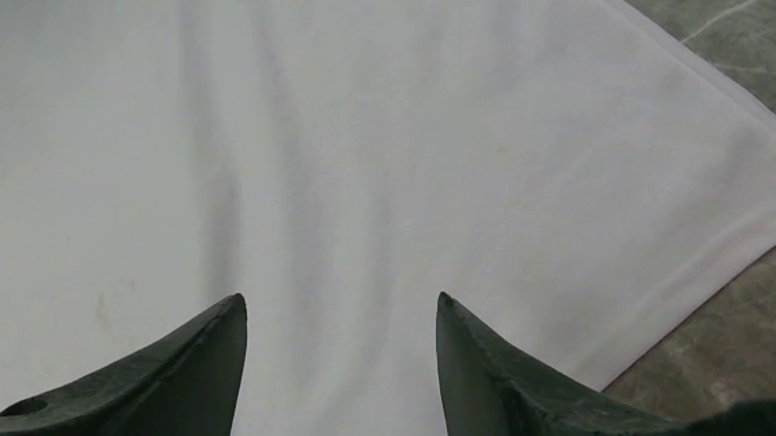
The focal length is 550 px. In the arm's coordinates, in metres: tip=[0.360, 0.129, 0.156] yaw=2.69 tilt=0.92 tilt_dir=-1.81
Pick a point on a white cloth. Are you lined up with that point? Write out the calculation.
White cloth: pixel (339, 118)
Going straight down, the gripper lands at: (426, 280)
Error right in the picture ≈ -0.047 m
Error up in the picture ≈ 0.088 m
Picture right, in the arm's axes = (cos(yaw), sin(yaw)) = (cos(2.69), sin(2.69)) = (-0.900, 0.436)
Picture up, in the arm's axes = (-sin(yaw), cos(yaw)) = (-0.436, -0.900)
Move = error right × picture right + error up × picture up = -0.047 × (-0.900, 0.436) + 0.088 × (-0.436, -0.900) = (0.004, -0.100) m
Target = tip + move = (0.360, 0.129) + (0.004, -0.100) = (0.364, 0.029) m
Distance to move = √(0.004² + (-0.100)²) = 0.100 m
Lined up (within 0.02 m)? 0.100 ≥ 0.02, so no
